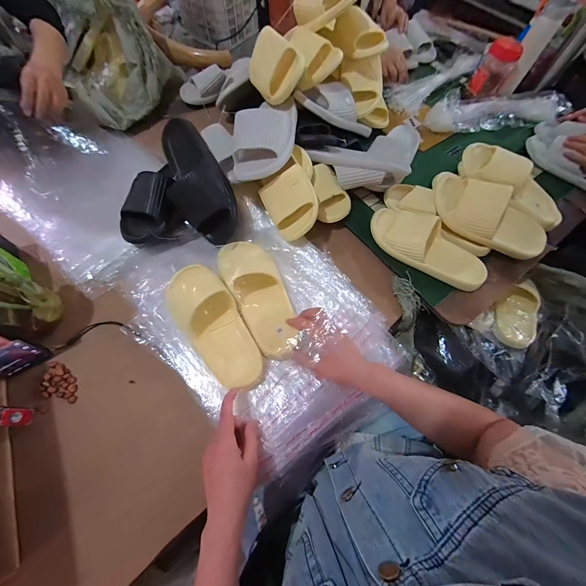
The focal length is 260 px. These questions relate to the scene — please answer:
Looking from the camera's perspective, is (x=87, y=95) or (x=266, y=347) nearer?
(x=266, y=347)

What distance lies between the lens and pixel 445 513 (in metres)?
0.218

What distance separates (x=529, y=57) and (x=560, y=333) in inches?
34.11

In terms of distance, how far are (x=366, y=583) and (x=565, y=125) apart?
1.165 metres

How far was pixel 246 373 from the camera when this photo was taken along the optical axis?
1.423 ft

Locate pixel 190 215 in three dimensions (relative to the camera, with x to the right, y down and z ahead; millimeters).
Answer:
(-205, -154, 520)

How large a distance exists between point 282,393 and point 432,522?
258mm

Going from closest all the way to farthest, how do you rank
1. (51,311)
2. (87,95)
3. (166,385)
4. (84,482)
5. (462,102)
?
(84,482), (51,311), (166,385), (87,95), (462,102)

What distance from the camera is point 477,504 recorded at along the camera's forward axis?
0.212 meters

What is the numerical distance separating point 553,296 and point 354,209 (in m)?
0.555

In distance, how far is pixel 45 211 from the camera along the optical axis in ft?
1.850

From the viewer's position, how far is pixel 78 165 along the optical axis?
61.0 centimetres

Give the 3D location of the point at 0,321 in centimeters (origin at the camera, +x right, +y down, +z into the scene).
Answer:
(-47.5, 4.6, 42.5)

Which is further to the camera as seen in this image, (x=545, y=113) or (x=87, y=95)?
(x=545, y=113)

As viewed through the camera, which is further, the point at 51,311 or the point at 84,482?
the point at 51,311

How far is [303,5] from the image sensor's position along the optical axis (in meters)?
0.542

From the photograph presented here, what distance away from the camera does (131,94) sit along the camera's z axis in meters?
0.750

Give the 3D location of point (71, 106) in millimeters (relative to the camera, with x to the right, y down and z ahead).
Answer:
(-525, -442, 619)

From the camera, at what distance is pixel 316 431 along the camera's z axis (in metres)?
0.422

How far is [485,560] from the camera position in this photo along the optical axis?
0.600 feet

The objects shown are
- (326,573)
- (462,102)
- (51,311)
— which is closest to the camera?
(326,573)

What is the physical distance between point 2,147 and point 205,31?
2.287m

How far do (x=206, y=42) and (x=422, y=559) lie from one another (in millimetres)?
3014
